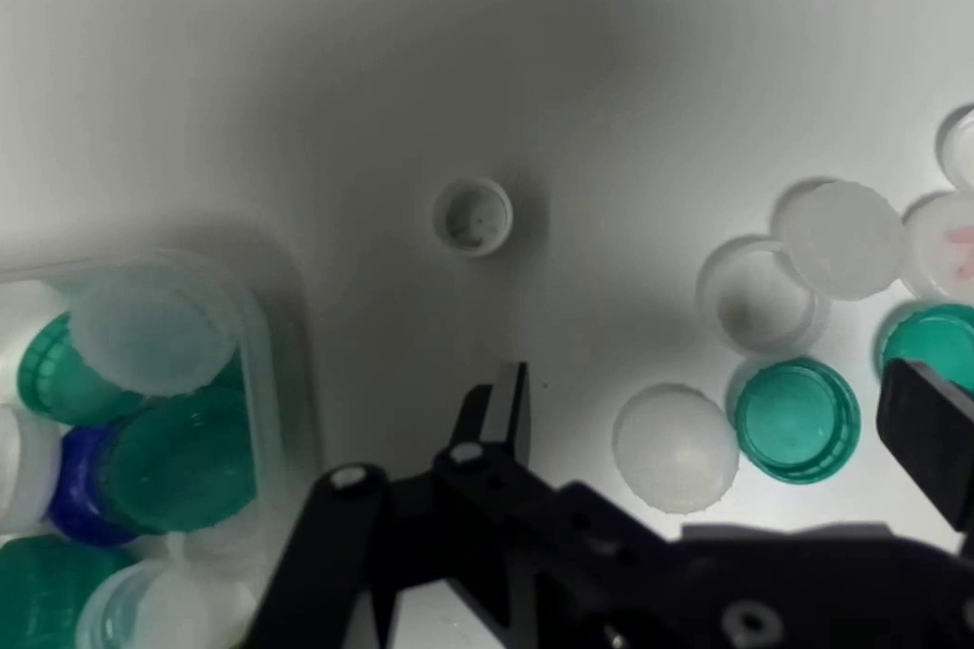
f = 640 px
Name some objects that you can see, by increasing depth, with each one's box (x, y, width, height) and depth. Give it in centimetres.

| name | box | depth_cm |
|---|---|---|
| white plastic bottle cap | [69, 271, 168, 125] | 17.6 |
| green plastic bottle cap | [95, 387, 160, 146] | 18.0 |
| blue plastic bottle cap | [48, 427, 89, 121] | 19.9 |
| white plastic bottle cap | [75, 561, 180, 88] | 20.0 |
| green plastic bottle cap | [17, 314, 128, 112] | 20.1 |
| white plastic bottle cap | [612, 384, 127, 130] | 21.7 |
| green plastic bottle cap | [734, 359, 126, 125] | 21.8 |
| white plastic bottle cap | [774, 181, 133, 120] | 22.0 |
| white plastic bottle cap | [697, 238, 133, 120] | 22.3 |
| white plastic bottle cap | [433, 178, 81, 78] | 22.3 |

